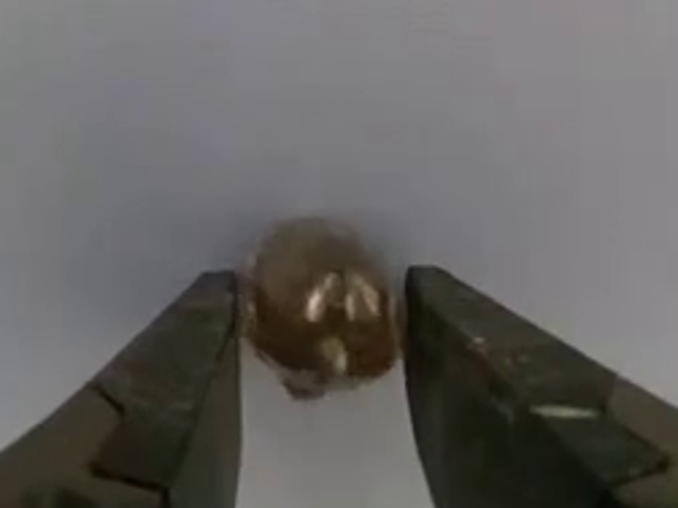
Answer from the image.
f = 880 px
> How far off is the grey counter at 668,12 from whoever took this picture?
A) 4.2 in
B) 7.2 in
A
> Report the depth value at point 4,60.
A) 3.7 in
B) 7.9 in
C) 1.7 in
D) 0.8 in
A
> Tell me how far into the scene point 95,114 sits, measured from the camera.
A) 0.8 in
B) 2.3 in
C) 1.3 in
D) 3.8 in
D
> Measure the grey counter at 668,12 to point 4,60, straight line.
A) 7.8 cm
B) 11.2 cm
A
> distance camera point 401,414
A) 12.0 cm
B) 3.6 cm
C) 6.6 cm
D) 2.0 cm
A
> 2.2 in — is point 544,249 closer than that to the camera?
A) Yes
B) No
B
